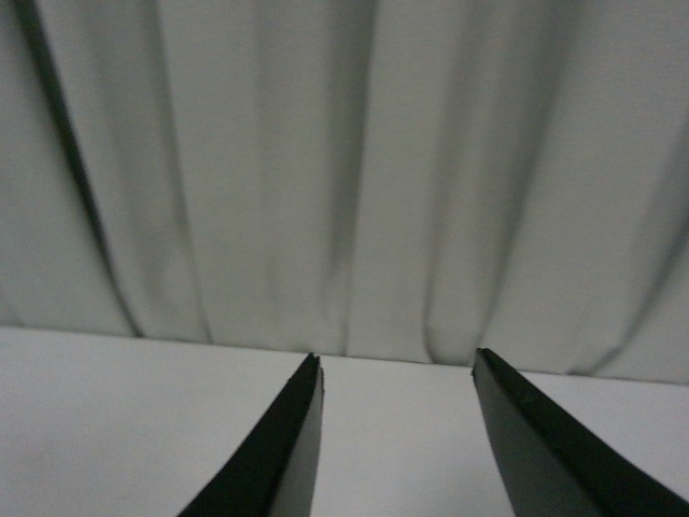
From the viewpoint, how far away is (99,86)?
11.92 inches

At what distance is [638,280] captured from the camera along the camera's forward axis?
0.34 meters

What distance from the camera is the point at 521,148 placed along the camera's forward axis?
0.30 m

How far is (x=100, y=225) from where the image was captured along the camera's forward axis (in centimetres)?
39.2

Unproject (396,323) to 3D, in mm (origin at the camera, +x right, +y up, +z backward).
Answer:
(48, -56, -402)

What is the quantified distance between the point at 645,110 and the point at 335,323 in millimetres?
293

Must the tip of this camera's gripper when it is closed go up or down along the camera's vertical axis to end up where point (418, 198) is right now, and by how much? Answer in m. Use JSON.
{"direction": "up", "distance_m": 0.069}

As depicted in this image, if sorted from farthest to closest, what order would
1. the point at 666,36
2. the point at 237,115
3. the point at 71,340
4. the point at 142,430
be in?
the point at 71,340
the point at 142,430
the point at 237,115
the point at 666,36

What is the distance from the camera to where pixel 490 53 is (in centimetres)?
26.9

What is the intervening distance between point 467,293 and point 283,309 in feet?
0.56

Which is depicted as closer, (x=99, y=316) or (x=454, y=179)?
(x=454, y=179)

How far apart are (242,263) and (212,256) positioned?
0.03 m

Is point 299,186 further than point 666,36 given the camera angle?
Yes

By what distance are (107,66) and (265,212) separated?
0.15 meters

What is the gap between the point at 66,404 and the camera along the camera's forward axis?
1.185 feet

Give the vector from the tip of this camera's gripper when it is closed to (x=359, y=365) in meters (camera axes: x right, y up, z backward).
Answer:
(0.006, -0.076, -0.314)

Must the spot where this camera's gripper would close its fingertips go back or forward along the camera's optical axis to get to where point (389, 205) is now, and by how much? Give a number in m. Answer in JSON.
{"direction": "forward", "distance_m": 0.215}

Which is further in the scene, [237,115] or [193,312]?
[193,312]

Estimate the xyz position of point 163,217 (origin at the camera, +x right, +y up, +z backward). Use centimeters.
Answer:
(-15.8, 4.1, -37.1)

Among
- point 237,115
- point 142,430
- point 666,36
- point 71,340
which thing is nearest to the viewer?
point 666,36

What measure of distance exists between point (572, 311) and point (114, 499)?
37.7 cm

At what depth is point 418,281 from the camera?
362mm

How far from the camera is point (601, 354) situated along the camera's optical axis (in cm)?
40.7

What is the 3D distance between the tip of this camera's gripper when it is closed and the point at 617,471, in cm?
5.0

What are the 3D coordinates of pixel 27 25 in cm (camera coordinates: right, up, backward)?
(-22.5, 16.9, -30.1)

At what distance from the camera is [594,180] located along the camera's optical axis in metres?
0.28

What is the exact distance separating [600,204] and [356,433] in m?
0.25
